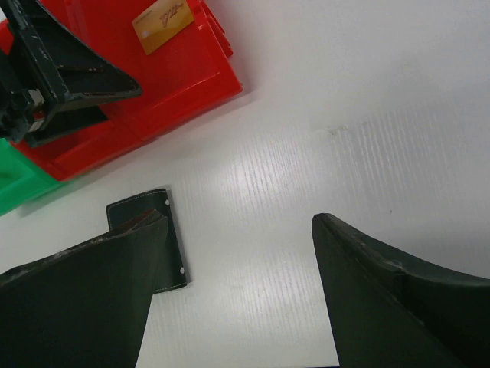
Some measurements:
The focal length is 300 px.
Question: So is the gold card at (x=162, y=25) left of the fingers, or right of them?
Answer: Left.

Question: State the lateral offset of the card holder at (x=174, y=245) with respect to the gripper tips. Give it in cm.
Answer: 7.1 cm to the left.

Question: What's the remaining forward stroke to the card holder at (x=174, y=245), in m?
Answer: Roughly 0.067 m.

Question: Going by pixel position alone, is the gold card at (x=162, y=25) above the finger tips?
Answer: Yes.

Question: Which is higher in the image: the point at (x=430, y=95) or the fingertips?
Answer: The point at (x=430, y=95).

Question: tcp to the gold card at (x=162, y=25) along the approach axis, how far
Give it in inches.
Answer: Roughly 10.8 in.

